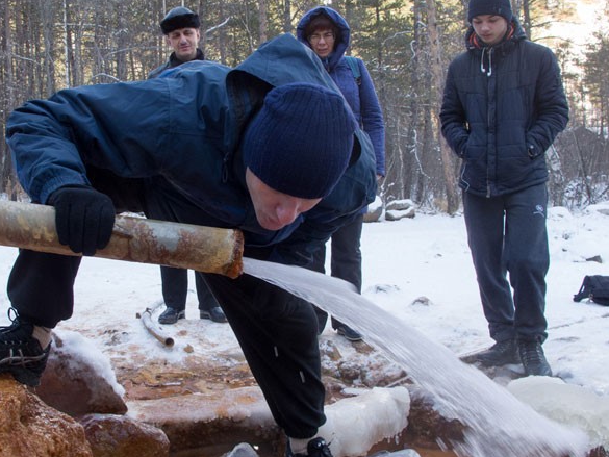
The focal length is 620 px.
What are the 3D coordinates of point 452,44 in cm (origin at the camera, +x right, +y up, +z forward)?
(480, 599, 1982)

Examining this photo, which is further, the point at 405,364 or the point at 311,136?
the point at 405,364

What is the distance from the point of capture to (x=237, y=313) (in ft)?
7.29

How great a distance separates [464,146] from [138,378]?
224 cm

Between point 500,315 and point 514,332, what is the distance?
12 cm

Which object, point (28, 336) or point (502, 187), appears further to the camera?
point (502, 187)

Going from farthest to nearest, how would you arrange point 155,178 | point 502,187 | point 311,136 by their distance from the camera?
point 502,187
point 155,178
point 311,136

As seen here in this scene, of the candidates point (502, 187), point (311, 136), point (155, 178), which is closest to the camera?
point (311, 136)

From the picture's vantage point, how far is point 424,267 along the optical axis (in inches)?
278

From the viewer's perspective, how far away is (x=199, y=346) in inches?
154

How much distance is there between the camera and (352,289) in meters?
2.65

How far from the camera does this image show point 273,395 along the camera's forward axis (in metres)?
2.26

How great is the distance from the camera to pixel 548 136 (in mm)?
3397

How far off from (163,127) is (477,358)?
239 cm

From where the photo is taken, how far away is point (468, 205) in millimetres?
3637

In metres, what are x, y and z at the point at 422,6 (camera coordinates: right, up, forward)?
(3.40, 6.42, 17.63)

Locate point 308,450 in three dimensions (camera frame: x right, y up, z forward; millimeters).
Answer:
(15, -793, 2245)

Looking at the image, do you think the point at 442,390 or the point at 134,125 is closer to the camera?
the point at 134,125

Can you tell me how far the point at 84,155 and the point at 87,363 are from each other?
3.08 feet

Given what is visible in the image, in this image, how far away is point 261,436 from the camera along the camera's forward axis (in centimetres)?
264

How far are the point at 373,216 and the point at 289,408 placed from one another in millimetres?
10166

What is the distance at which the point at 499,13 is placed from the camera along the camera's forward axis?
342 cm

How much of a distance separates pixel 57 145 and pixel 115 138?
6.9 inches
